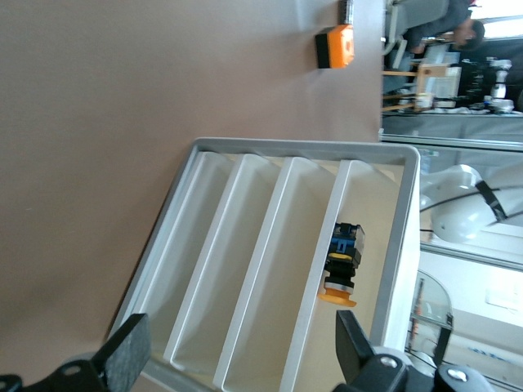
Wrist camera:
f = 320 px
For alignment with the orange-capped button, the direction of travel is right.
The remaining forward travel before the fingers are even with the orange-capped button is 0.146 metres.
